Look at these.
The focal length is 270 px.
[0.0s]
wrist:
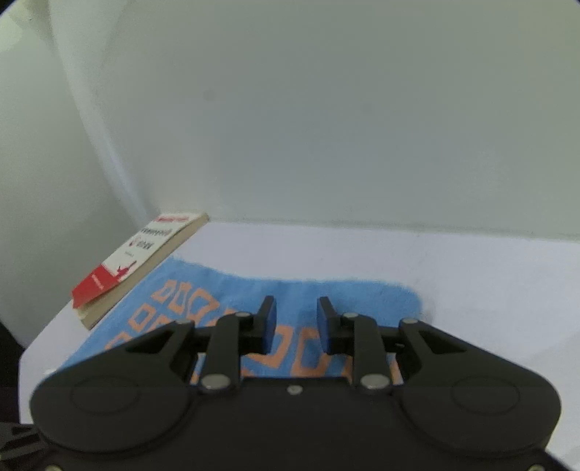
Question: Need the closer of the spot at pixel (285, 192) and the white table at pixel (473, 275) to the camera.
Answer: The white table at pixel (473, 275).

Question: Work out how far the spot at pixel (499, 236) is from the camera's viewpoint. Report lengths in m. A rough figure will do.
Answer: 0.22 metres.

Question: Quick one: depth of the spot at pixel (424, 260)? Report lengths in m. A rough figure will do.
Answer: 0.24 metres.

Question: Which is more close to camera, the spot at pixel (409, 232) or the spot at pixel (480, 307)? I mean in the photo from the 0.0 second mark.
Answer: The spot at pixel (480, 307).

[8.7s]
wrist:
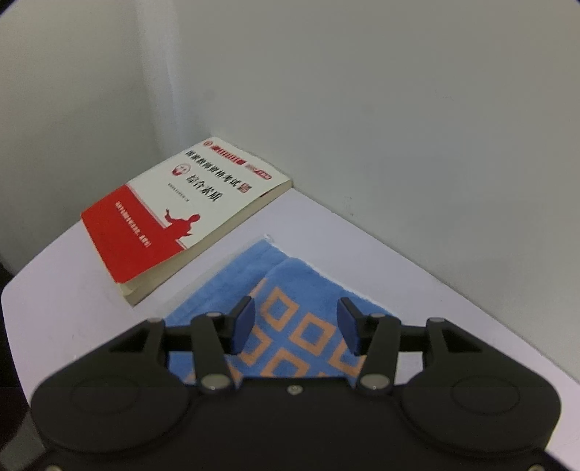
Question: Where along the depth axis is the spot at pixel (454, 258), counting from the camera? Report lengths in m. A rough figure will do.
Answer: 0.28 metres.

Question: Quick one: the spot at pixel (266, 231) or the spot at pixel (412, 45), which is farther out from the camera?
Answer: The spot at pixel (266, 231).

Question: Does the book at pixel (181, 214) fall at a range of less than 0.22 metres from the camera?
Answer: No.

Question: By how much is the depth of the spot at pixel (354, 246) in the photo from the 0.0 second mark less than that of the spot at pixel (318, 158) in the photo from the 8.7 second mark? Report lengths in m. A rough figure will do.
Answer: 0.06 metres.

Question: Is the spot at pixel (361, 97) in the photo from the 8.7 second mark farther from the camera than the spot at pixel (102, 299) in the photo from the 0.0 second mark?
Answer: No.

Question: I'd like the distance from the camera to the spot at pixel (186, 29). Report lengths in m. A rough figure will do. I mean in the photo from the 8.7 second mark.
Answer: 0.36 metres.

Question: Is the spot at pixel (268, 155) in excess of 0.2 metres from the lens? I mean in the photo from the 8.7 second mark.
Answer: Yes.

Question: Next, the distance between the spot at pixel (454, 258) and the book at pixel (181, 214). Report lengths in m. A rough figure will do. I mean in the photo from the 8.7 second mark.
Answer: 0.35 metres.

